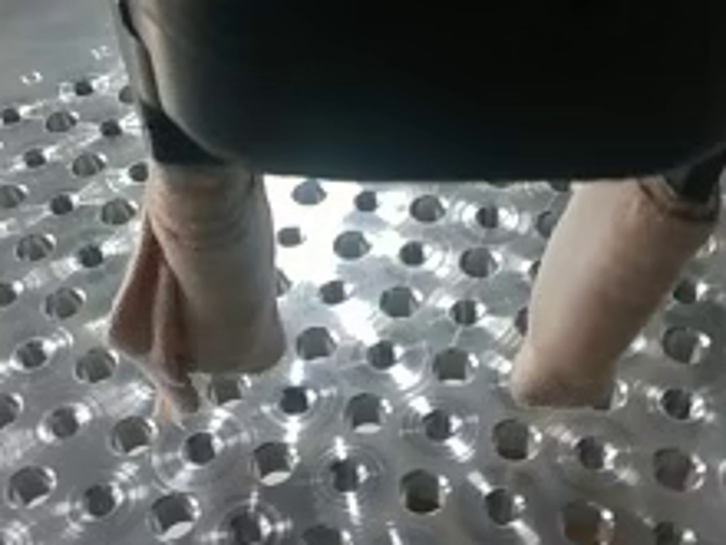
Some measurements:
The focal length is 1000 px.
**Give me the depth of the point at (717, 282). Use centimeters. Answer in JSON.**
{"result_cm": 20.6}

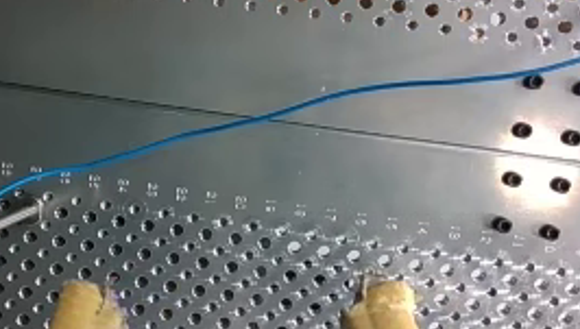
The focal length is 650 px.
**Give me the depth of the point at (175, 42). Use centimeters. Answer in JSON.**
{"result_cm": 42.1}

